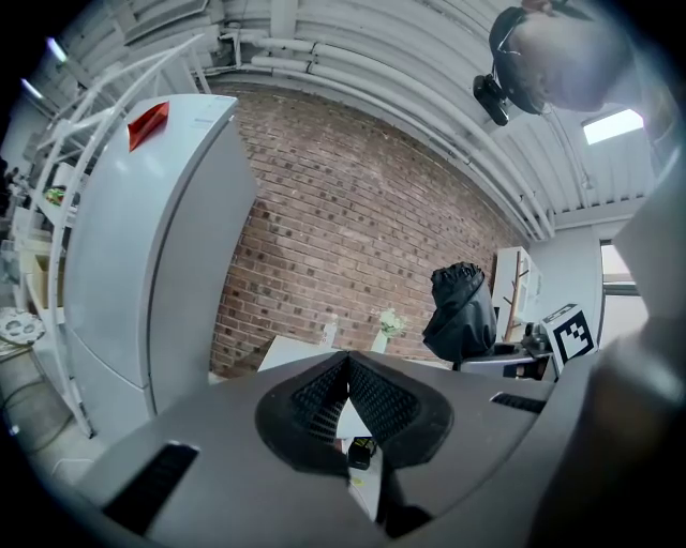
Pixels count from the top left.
1. Depth check: is the point at (451, 224) in front of the point at (277, 393) from the camera's point of view?
no
2. need distance the point at (299, 249) to the point at (284, 141)
I need it in m. No need to be exact. Tell me briefly.
Looks like 0.75 m.
3. Could you estimate how far the point at (347, 189) is from the camera? I need it in m. No need to be exact. Tell me briefly.
Around 0.97 m.
4. What depth does the camera see the point at (299, 249) at? I need it in m. No need to be exact. Tell me briefly.
Looks like 0.89 m.
5. Kindly provide the distance between the point at (374, 376) and the point at (347, 189). I need it in m. No need to be exact. Tell me briefly.
1.07 m
